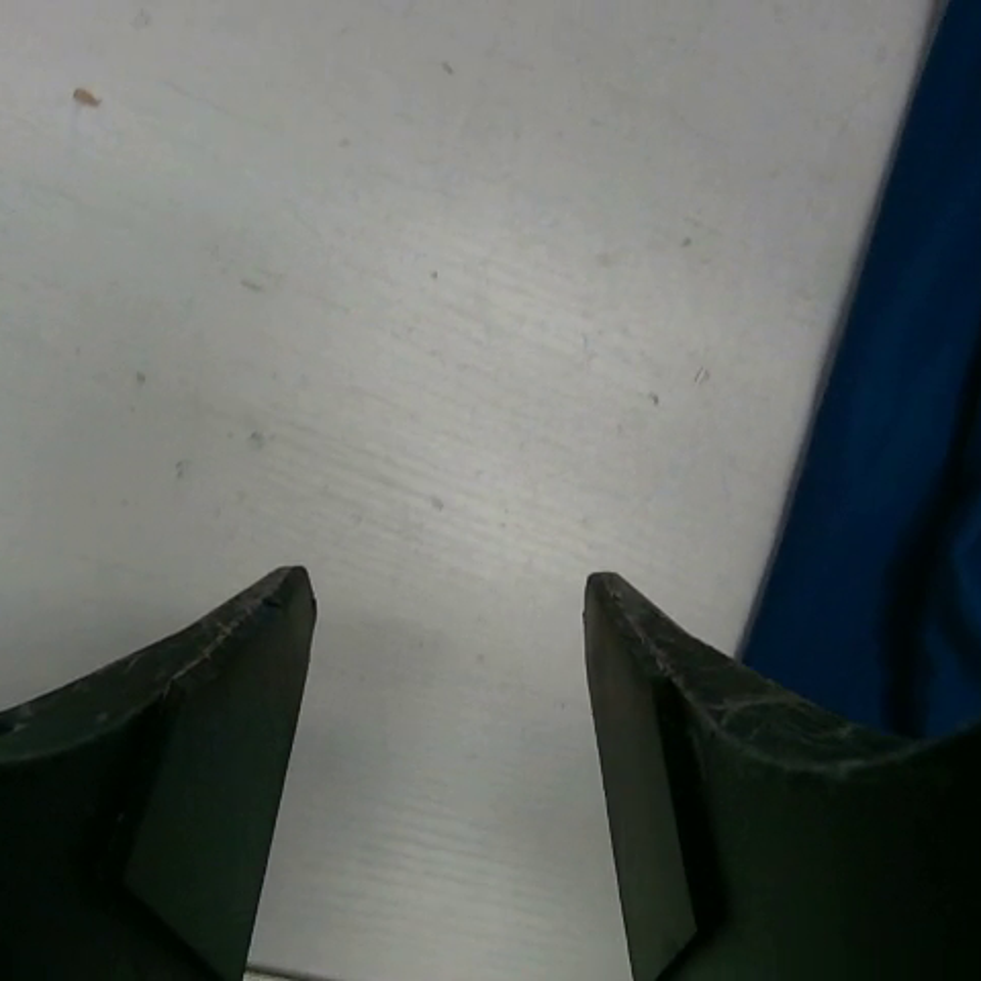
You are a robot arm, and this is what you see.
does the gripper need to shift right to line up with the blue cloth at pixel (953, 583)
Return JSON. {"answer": true}
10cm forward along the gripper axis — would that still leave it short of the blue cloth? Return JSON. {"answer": false}
